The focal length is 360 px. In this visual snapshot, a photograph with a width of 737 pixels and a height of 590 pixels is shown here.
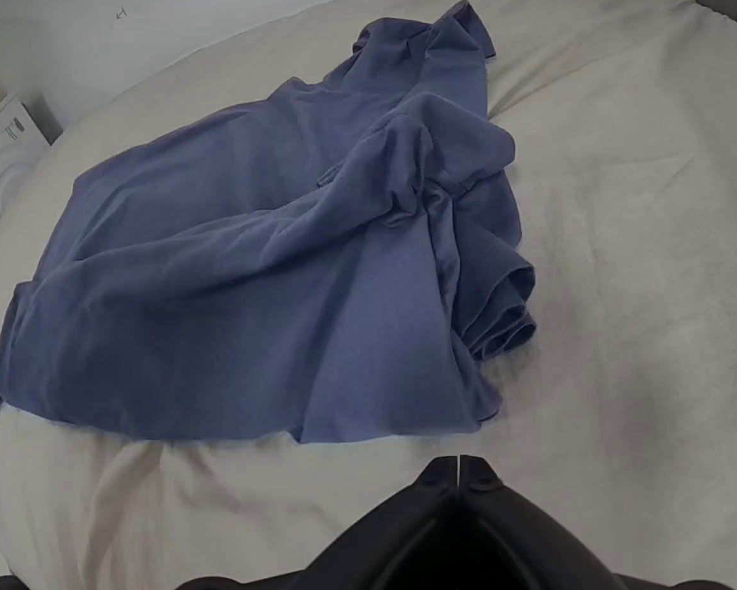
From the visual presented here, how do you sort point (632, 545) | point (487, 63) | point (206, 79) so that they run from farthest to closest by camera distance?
point (206, 79), point (487, 63), point (632, 545)

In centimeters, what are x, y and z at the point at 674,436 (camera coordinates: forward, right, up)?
(10.6, 12.6, -6.1)

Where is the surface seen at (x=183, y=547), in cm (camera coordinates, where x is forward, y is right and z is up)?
(14.8, -10.8, -12.8)

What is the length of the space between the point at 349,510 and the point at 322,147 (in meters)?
0.24

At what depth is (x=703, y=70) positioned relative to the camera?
20.7 centimetres

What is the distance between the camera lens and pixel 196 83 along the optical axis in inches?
21.30

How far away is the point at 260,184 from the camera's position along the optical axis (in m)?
0.27

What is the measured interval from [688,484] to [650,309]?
3.40 inches

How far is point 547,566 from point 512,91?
0.30 m

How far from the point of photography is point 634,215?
163mm

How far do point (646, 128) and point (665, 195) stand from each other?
0.07 meters

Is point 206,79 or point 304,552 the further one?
point 206,79

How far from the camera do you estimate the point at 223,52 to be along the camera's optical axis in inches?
25.36

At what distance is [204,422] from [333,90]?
0.28m

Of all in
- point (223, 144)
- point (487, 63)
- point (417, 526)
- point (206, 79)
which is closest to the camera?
point (417, 526)

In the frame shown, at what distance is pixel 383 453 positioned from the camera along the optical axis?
14.7 cm

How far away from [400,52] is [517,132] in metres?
0.15

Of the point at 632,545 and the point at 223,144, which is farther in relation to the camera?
the point at 223,144

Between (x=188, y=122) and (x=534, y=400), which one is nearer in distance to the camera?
(x=534, y=400)

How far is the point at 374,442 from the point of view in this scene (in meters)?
0.15

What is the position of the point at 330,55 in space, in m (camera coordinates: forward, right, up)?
(0.399, -0.065, 0.301)

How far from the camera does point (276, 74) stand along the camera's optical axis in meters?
0.41

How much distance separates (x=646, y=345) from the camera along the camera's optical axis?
0.424ft
